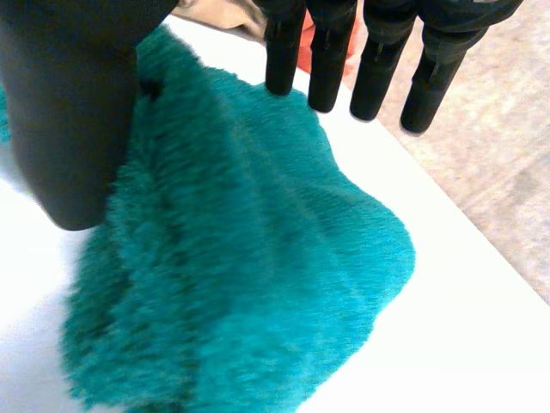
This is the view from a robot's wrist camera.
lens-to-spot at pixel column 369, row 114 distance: 14.0 cm
